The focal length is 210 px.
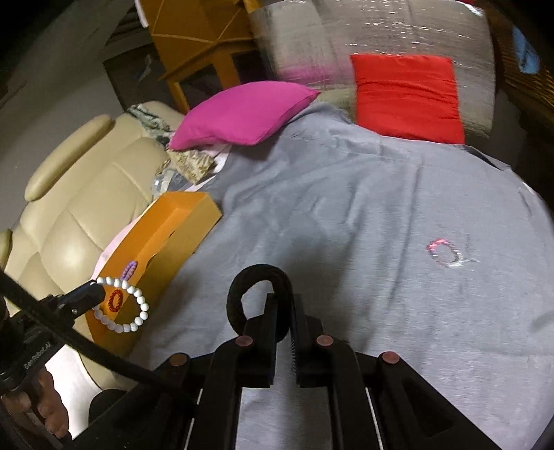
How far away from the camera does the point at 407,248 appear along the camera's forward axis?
26.3 centimetres

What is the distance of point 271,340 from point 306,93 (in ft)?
2.302

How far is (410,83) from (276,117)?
1.688 feet

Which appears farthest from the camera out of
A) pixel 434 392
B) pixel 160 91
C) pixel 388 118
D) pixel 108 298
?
pixel 160 91

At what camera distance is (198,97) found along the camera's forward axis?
0.908m

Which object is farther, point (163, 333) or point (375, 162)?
point (375, 162)

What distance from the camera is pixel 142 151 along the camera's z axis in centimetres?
64.7

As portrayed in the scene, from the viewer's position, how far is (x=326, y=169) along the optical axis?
0.446 meters

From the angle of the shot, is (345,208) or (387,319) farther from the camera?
(345,208)

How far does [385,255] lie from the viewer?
0.873 ft

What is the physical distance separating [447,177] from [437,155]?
0.358 feet

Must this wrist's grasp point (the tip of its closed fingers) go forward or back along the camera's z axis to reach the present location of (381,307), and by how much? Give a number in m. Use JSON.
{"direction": "forward", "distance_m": 0.095}

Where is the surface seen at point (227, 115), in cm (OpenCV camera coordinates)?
(-13.9, -33.6, 47.0)

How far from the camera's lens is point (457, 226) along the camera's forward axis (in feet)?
0.838

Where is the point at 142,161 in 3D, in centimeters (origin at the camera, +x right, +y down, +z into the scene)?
(-52.0, -31.1, 63.7)

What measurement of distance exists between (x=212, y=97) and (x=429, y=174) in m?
0.651

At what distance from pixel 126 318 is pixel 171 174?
1.654ft

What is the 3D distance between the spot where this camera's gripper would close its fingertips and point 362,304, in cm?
14.8

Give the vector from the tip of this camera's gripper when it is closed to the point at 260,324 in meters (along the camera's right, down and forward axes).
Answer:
(-0.010, -0.001, -0.039)

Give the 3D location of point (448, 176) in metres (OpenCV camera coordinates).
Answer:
(0.361, -0.145, 0.334)

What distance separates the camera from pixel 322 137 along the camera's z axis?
0.492 metres

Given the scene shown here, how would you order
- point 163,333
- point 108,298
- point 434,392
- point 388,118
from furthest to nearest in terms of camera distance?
1. point 388,118
2. point 108,298
3. point 163,333
4. point 434,392

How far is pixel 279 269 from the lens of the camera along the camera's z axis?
12.3 cm

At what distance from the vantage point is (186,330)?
10.86 inches

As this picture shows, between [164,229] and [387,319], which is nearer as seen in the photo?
[387,319]

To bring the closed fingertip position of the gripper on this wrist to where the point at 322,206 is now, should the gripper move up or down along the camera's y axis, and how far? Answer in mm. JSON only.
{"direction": "up", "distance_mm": 103}

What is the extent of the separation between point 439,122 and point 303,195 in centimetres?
55.8
